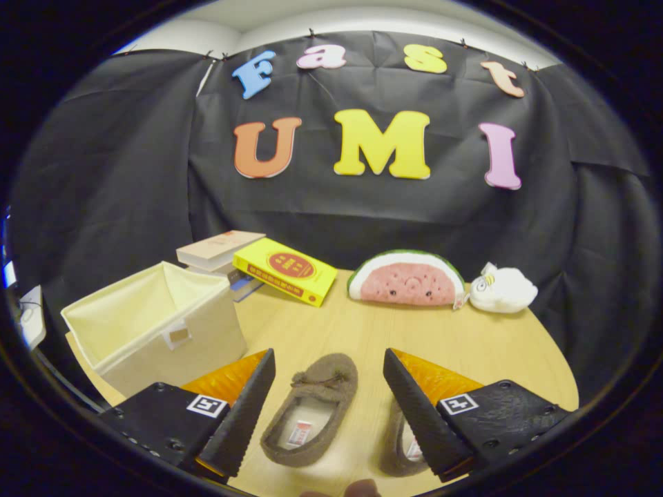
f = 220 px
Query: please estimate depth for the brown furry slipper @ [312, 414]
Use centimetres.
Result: 20.9 centimetres
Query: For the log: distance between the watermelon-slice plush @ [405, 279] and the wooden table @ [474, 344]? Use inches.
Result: 9.6 inches
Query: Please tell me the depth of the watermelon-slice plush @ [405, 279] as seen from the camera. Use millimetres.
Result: 504 millimetres
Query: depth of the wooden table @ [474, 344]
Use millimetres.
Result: 340 millimetres
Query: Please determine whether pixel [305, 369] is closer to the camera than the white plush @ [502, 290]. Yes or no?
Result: yes
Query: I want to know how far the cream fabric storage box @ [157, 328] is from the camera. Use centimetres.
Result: 17.8 centimetres
